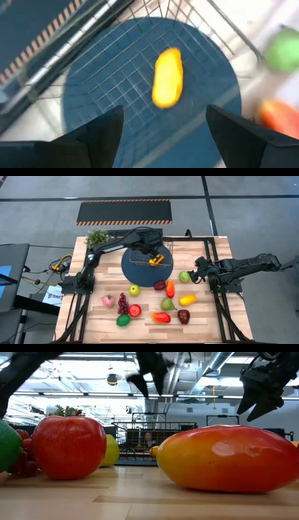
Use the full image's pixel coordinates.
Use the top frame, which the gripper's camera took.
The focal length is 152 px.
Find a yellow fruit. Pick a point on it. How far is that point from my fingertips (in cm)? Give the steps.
Where the fingertips would meet: pixel (164, 111), depth ≈ 11.0 cm
Yellow fruit: pixel (168, 84), depth ≈ 28.4 cm
Forward = object depth - fingertip depth = 28.4 - 11.0 = 17.4 cm
Right of the fingertips ≈ 2.4 cm
Down from the fingertips ≈ -2.2 cm
Straight-line distance = √(forward² + right² + down²) = √(17.4² + 2.4² + (-2.2)²) = 17.7 cm
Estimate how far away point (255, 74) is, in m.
0.324
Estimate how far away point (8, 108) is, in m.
0.335
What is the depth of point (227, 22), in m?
0.336
